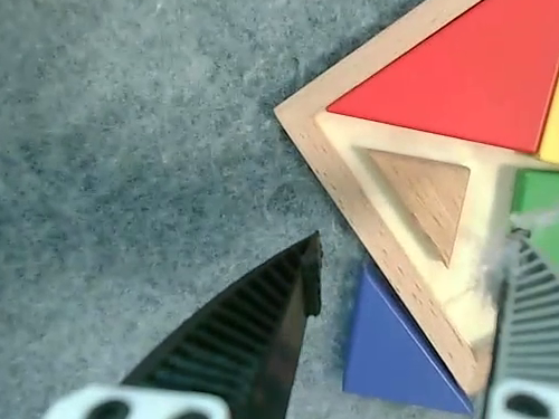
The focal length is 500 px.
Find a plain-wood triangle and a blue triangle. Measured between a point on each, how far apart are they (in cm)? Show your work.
Plain-wood triangle: pixel (426, 197), depth ≈ 17.1 cm
Blue triangle: pixel (397, 349), depth ≈ 17.5 cm
Gap in the image plane ≈ 5.3 cm
Depth gap = 17.5 - 17.1 = 0.4 cm
Straight-line distance = √(gap in the image plane² + depth gap²) = √(5.3² + 0.4²) = 5.3 cm
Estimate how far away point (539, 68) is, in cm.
15.5
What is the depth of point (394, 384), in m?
0.177
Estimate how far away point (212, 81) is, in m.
0.176
